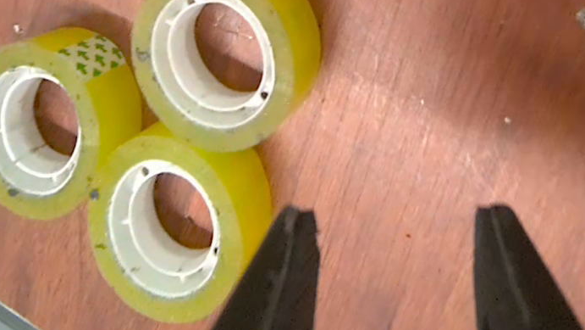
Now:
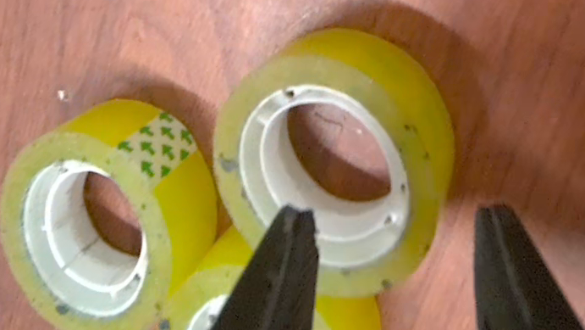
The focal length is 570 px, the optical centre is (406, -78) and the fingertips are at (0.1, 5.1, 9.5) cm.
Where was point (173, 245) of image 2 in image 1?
[101, 128]
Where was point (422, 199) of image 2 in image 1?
[296, 76]
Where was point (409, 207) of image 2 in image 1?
[279, 80]
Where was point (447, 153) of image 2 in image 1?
[314, 44]
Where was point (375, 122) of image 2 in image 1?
[256, 21]
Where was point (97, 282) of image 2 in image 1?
[42, 171]
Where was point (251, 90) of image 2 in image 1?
out of view
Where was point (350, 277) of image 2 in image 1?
[233, 135]
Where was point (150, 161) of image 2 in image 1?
[84, 63]
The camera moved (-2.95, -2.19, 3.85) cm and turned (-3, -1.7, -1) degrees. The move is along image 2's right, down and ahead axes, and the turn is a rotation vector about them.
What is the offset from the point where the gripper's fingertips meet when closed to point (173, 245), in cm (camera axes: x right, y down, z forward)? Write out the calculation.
Match in image 1: (101, 128)
Lens distortion: small
Without the rotation = (101, 128) rotated by (3, 1.7, 1) degrees = (124, 87)
Parallax in y = 87 − 245 = -158 px
Pixels from centre = 87 − (-78) = 165 px
Depth = (focal length × move down − pixels from centre × move ahead) / parallax = (570 × (-2.19) − 165 × 3.85) / (-158) = (-1248.3 − 635.25) / (-158) = -1883.55 / (-158) = 11.9 cm
Right of the camera ≈ -4.9 cm
Down from the camera ≈ 6.3 cm
Offset = (right, down, depth) − fingertips = (-4.9, 6.3, 11.9) − (0.1, 5.1, 9.5) = (-5.0, 1.2, 2.4) cm
Between the fingers? no
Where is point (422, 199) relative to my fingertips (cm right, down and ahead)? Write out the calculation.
Match in image 1: (296, 76)
Lens distortion: small
Without the rotation = (296, 76) rotated by (3, 1.7, 1) degrees = (312, 42)
Parallax in y = 42 − 199 = -157 px
Pixels from centre = 42 − (-78) = 120 px
Depth = (focal length × move down − pixels from centre × move ahead) / parallax = (570 × (-2.19) − 120 × 3.85) / (-157) = (-1248.3 − 462) / (-157) = -1710.3 / (-157) = 10.9 cm
Right of the camera ≈ 0.3 cm
Down from the camera ≈ 4.9 cm
Offset = (right, down, depth) − fingertips = (0.3, 4.9, 10.9) − (0.1, 5.1, 9.5) = (0.2, -0.2, 1.4) cm
Between the fingers? maybe
